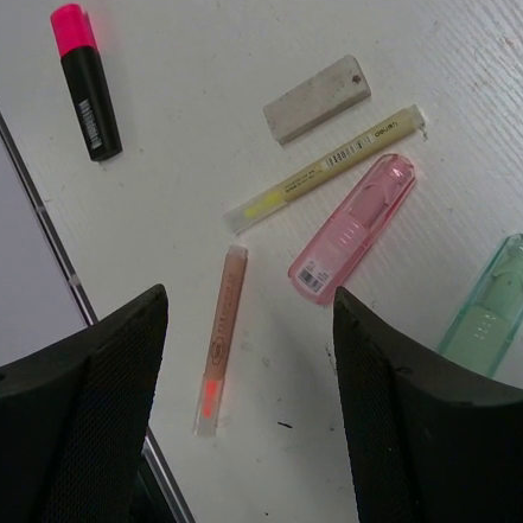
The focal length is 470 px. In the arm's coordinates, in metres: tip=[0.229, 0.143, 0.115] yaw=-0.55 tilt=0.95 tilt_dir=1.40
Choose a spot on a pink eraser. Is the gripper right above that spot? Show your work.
Pink eraser: pixel (352, 230)
Spot straight below the gripper: (341, 274)
Offset right in the image ≈ 0.006 m
Offset up in the image ≈ 0.021 m
Image right, in the arm's axes = (cos(yaw), sin(yaw)) = (cos(-0.55), sin(-0.55)) = (0.853, -0.523)
Image up, in the arm's axes = (-sin(yaw), cos(yaw)) = (0.523, 0.853)
Move = offset right × image right + offset up × image up = 0.006 × (0.853, -0.523) + 0.021 × (0.523, 0.853) = (0.016, 0.015) m
New position = tip + move = (0.229, 0.143) + (0.016, 0.015) = (0.245, 0.158) m
Distance to move = √(0.016² + 0.015²) = 0.022 m
Lined up (within 0.02 m)? 0.022 ≥ 0.02, so no
